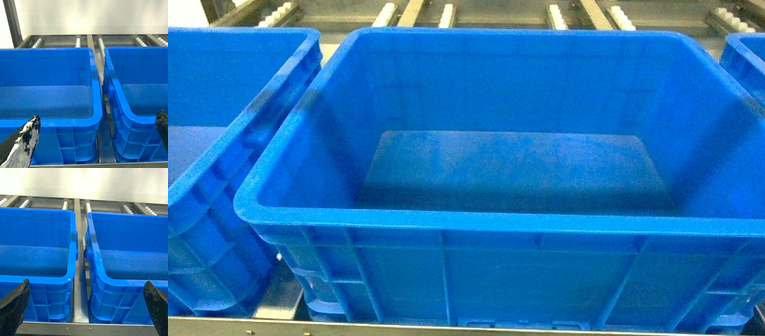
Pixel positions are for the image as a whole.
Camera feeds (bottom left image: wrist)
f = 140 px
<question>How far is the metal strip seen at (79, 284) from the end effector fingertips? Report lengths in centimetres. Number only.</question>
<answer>32.1</answer>
